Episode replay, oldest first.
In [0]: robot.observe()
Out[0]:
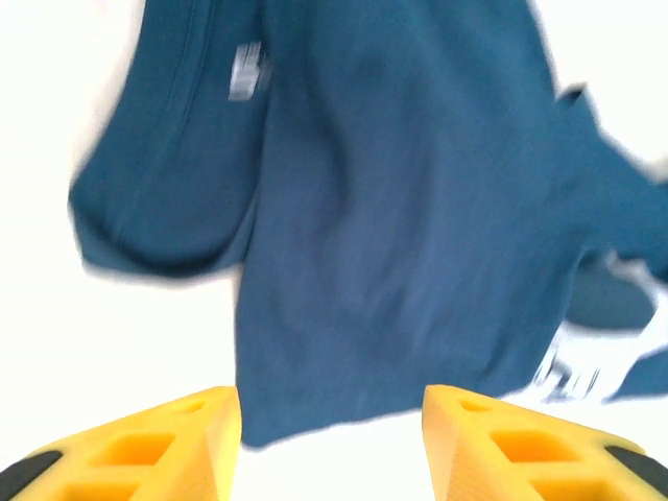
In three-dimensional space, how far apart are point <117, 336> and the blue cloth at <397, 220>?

14.0 cm

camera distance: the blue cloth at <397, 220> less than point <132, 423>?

No

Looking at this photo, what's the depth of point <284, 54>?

18.2 cm

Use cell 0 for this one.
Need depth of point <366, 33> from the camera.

17.6 cm

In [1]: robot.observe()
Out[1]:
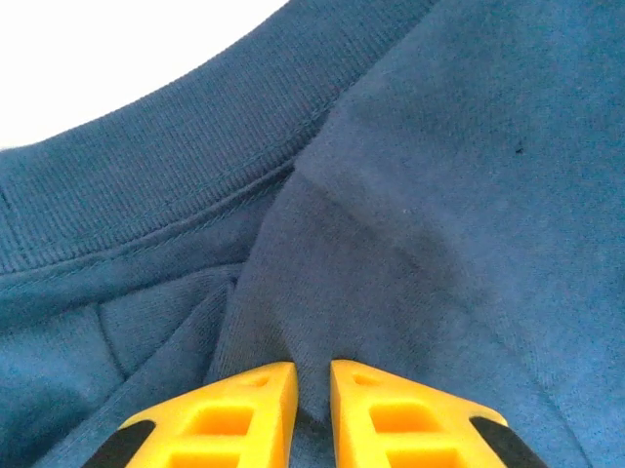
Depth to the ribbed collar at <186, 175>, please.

7.4 cm

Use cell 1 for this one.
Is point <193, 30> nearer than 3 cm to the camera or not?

No

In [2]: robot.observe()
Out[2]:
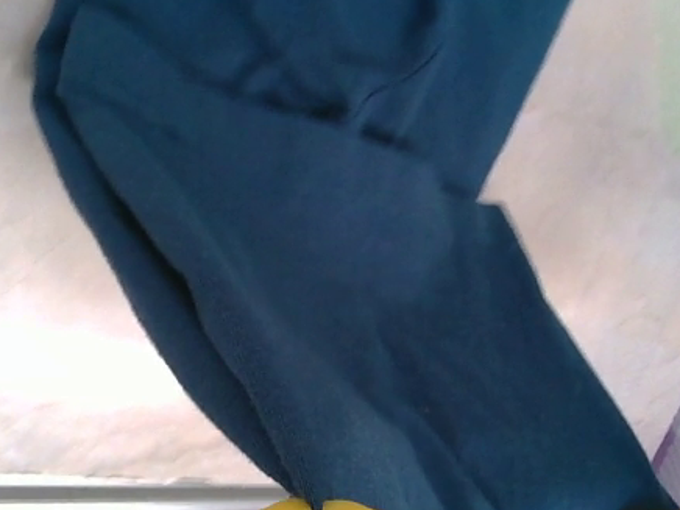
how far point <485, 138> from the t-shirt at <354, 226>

9.4 cm

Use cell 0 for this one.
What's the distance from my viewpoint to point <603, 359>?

24.0 cm

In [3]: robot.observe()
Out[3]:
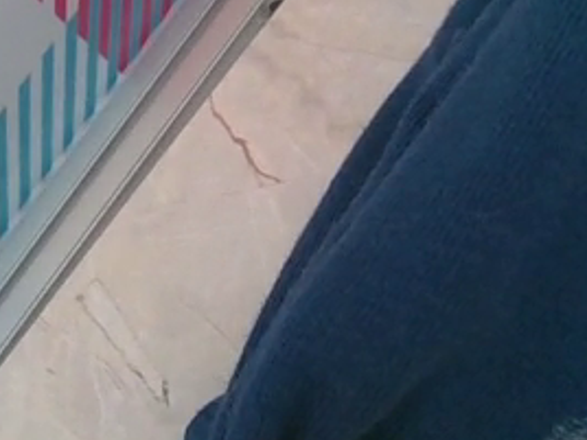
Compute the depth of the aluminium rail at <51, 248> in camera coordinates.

25.1 cm

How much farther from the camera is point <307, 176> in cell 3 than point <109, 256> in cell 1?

12.3 cm

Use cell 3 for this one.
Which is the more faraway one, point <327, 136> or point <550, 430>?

Point <327, 136>

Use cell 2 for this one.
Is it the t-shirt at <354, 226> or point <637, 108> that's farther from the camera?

Point <637, 108>

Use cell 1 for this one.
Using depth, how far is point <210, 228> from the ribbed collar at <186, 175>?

1.2 cm

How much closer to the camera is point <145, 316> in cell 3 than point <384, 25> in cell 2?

5.2 cm

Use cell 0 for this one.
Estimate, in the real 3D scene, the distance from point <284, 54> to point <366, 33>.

3.7 cm

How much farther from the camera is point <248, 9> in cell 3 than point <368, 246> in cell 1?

16.6 cm

